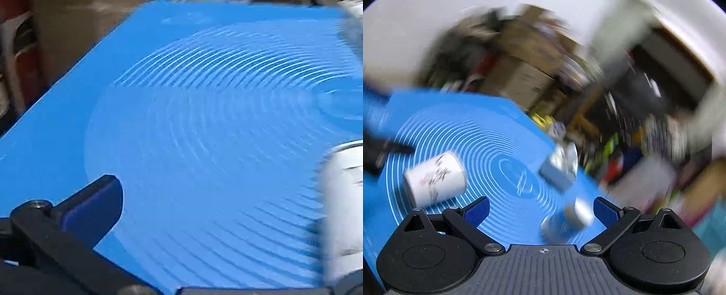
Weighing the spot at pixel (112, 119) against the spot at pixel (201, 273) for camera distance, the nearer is the spot at pixel (201, 273).
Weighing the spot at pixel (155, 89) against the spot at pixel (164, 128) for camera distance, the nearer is the spot at pixel (164, 128).
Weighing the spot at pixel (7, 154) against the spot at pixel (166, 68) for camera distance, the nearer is the spot at pixel (7, 154).
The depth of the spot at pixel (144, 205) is 10.7 inches.
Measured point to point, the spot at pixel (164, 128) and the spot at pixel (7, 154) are 5.6 inches apart.
